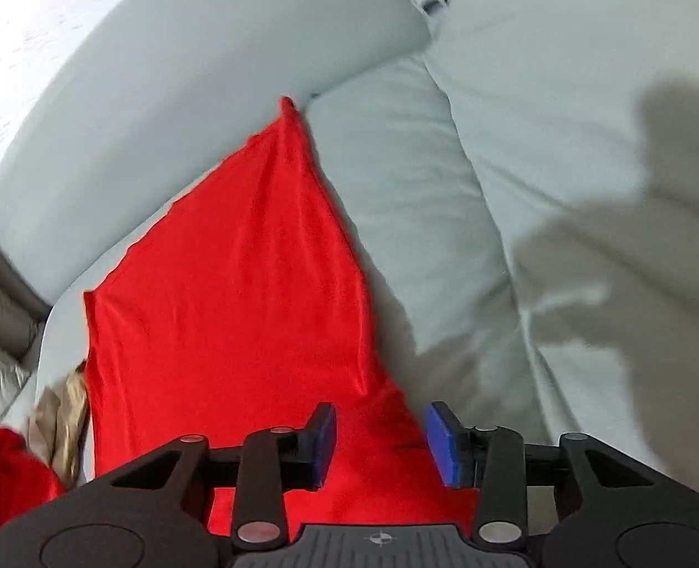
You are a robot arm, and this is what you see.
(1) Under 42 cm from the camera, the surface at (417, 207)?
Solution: Yes.
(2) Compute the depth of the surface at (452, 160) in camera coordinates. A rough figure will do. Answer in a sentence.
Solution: It's about 29 cm away.
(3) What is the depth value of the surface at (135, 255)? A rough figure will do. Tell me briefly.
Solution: Estimated at 46 cm.
